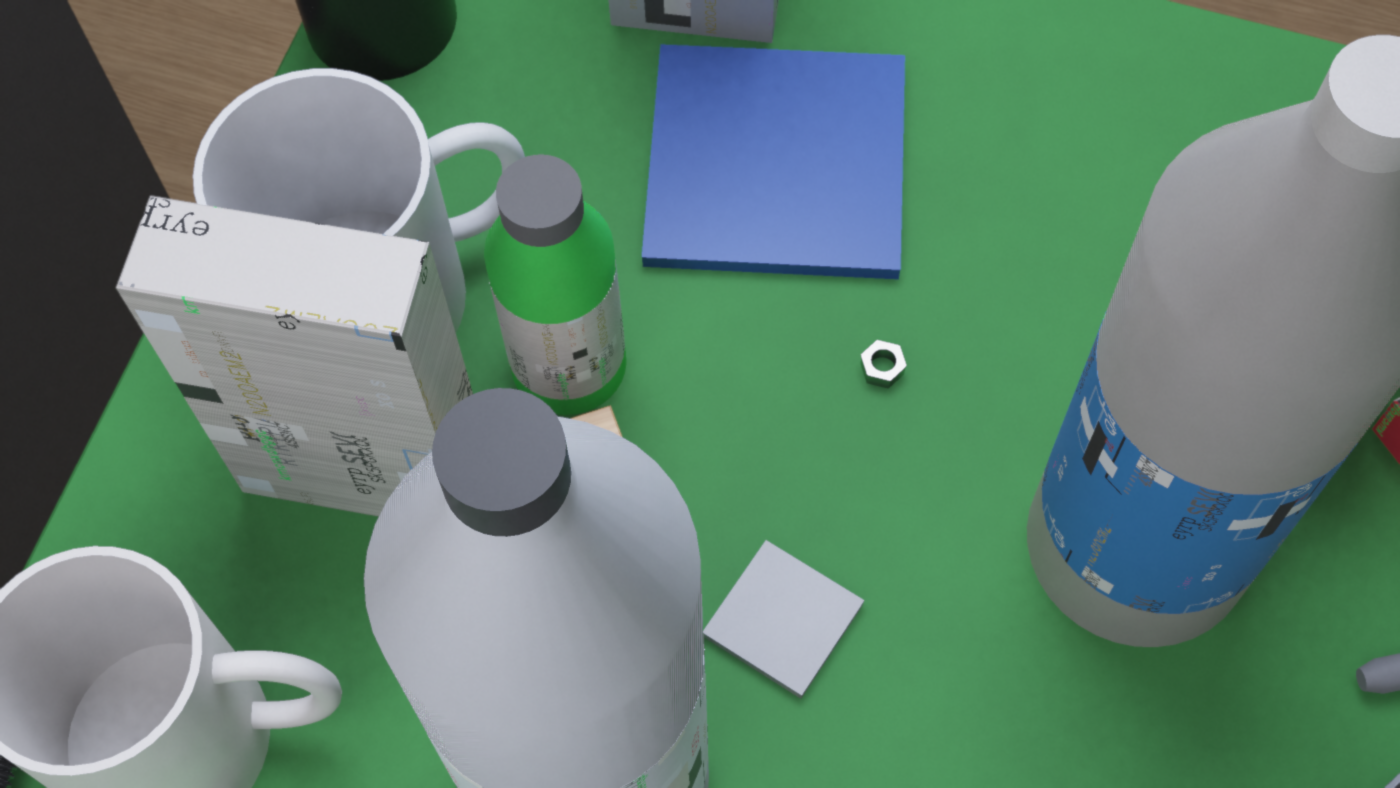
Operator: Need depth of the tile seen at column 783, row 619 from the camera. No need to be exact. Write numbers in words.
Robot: seven hundred twenty millimetres
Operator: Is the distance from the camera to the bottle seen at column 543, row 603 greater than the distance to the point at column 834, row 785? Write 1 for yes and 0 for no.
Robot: 0
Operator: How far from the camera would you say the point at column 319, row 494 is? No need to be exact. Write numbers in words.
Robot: seven hundred thirty-five millimetres
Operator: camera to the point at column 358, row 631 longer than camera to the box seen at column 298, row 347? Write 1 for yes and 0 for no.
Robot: 1
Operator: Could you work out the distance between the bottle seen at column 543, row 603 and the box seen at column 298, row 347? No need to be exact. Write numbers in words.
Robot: two hundred one millimetres
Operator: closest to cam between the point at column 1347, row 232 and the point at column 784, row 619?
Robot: the point at column 1347, row 232
